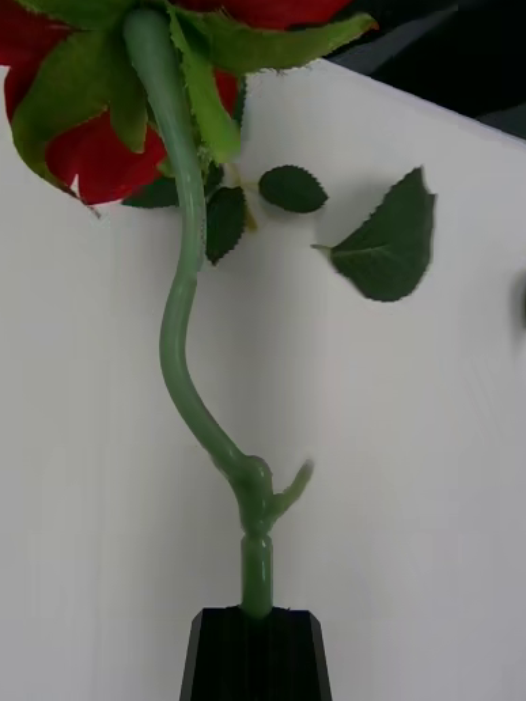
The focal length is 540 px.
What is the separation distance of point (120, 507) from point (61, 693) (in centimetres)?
9.2

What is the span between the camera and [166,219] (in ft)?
0.935

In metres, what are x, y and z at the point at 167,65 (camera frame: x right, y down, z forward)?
(-0.017, -0.050, 0.094)

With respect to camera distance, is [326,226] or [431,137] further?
[431,137]

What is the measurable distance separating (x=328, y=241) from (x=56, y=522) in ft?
0.731

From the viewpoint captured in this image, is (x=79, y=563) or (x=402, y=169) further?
(x=402, y=169)

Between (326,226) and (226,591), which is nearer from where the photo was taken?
(226,591)

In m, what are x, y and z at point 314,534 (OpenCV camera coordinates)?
(0.032, 0.114, 0.328)

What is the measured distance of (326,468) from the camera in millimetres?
333

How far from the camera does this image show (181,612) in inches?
11.20

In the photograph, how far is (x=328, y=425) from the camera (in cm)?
33.4

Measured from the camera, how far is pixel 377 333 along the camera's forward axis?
355mm

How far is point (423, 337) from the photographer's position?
376mm

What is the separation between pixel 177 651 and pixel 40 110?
10.79 inches

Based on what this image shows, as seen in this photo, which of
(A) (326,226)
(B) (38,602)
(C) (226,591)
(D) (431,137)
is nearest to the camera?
(B) (38,602)

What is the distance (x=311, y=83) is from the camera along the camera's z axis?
33.3cm

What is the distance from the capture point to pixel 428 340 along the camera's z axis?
379 mm

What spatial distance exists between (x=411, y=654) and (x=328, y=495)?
0.140 meters

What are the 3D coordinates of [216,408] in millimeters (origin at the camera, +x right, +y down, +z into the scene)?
(-26, 32, 297)

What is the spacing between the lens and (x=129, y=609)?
271 mm

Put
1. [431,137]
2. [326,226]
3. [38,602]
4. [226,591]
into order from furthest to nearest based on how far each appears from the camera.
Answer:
1. [431,137]
2. [326,226]
3. [226,591]
4. [38,602]

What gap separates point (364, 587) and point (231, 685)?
0.963ft

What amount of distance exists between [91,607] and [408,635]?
22.4 cm
